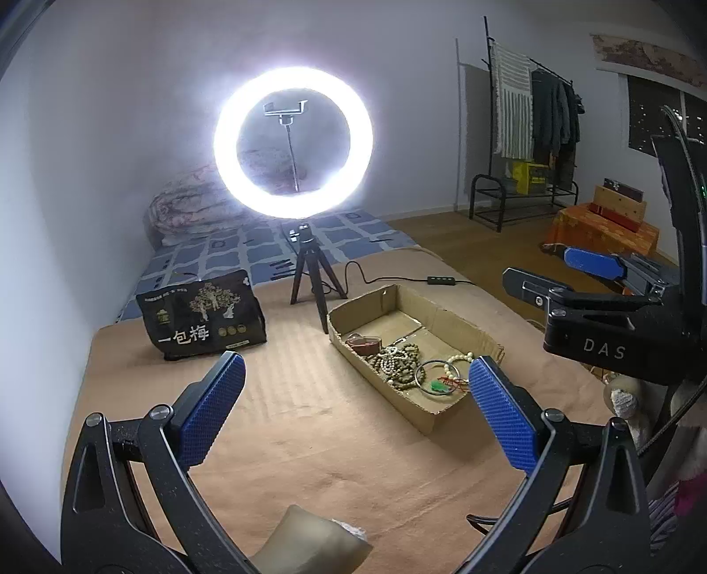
The spot at pixel (518, 230) is how far from the camera?
181.0 centimeters.
The spot at pixel (375, 285) from the spot at pixel (388, 108), distance?
153.6 centimeters.
Which has the larger depth value, the spot at pixel (200, 201) or the spot at pixel (572, 375)?
The spot at pixel (200, 201).
please estimate depth for the spot at pixel (461, 199)
221.0 centimeters.
Between the spot at pixel (388, 108) and the spot at pixel (375, 285), which is nearer the lens?
The spot at pixel (375, 285).
I'd like the distance from the camera to the spot at pixel (120, 285).
65.9 centimeters.
Work out how far the spot at pixel (572, 375) is from the spot at pixel (200, 201).
136.0 centimeters.
